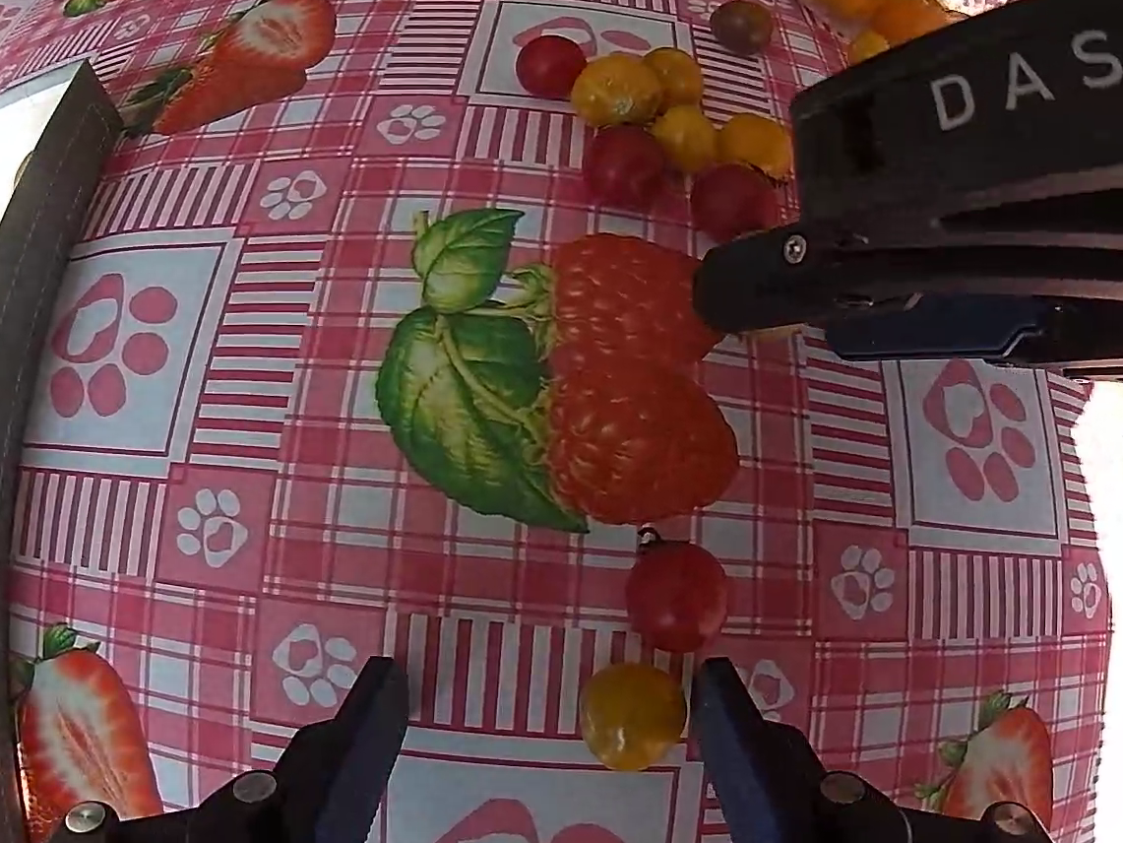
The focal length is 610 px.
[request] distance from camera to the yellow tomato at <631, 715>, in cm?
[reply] 11.1 centimetres
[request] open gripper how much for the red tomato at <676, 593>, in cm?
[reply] 2.1 centimetres
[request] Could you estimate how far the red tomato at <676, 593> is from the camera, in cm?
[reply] 11.6 centimetres
